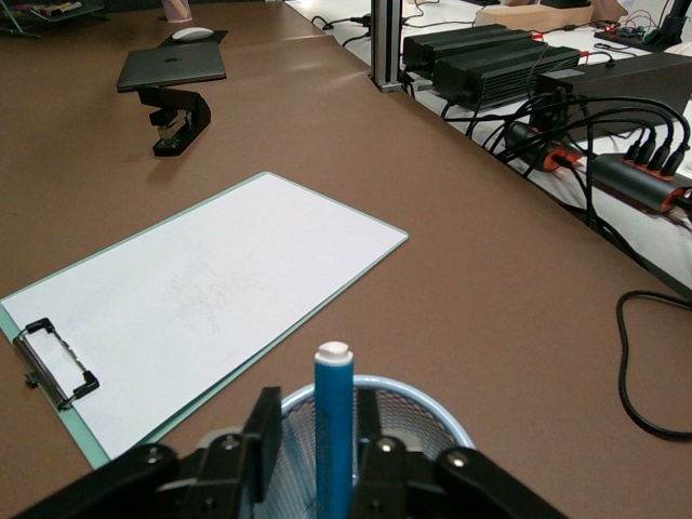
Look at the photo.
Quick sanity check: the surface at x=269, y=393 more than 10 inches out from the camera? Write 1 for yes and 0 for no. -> 0
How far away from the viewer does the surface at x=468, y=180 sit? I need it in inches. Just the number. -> 19.6
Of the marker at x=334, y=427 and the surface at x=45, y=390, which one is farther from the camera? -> surface at x=45, y=390
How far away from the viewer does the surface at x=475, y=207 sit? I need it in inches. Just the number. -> 17.8
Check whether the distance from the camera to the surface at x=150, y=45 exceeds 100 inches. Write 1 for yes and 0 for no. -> 0
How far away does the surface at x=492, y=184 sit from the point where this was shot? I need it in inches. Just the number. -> 19.2
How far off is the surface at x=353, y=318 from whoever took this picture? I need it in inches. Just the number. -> 13.0
